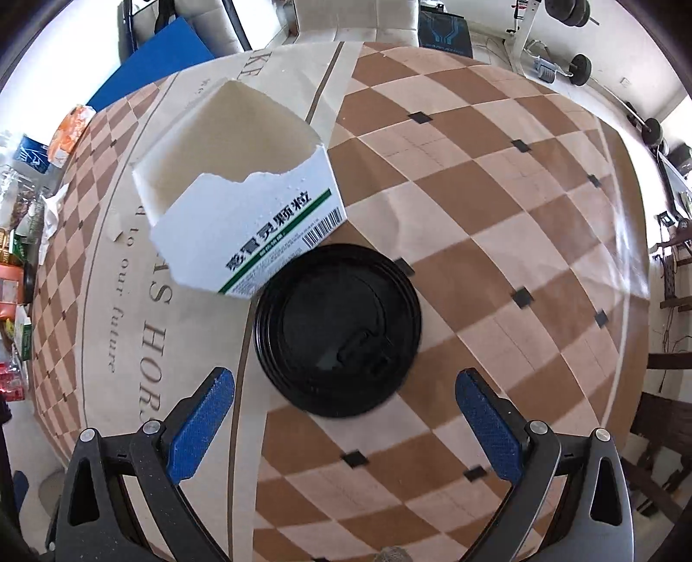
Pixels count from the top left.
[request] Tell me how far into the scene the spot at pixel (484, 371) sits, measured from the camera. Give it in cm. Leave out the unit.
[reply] 13.7
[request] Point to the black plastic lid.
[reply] (337, 331)
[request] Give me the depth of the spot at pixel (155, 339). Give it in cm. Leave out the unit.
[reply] 16.6
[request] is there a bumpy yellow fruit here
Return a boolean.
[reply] false
